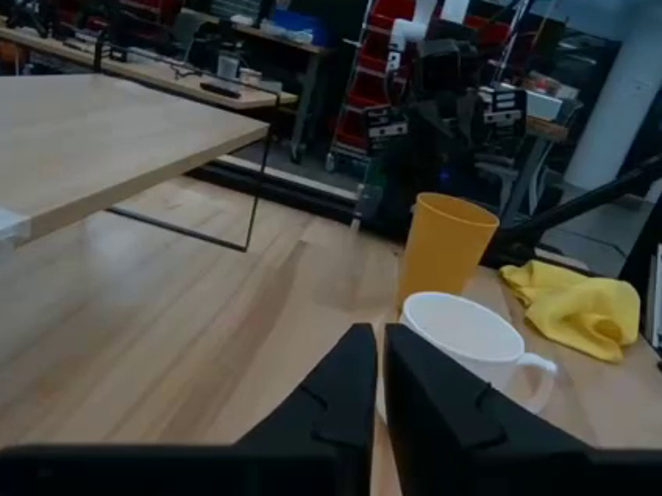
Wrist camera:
What's the camera's distance to the spot at pixel column 180, row 403?
About 32.8 centimetres
whats closer to the camera the spot at pixel column 600, row 396 or the spot at pixel column 281, row 390
The spot at pixel column 281, row 390
From where the camera stands, is the spot at pixel column 131, row 156 or the spot at pixel column 108, row 267 closer?
The spot at pixel column 131, row 156
Depth of the spot at pixel column 117, row 187 from the viewer?
About 27.0 centimetres
How far is the spot at pixel column 516, row 195 from me, looking through this camera?
About 286.3 centimetres
Checking: how far is the spot at pixel column 180, row 403 from the spot at pixel column 281, row 390?
About 7.3 centimetres
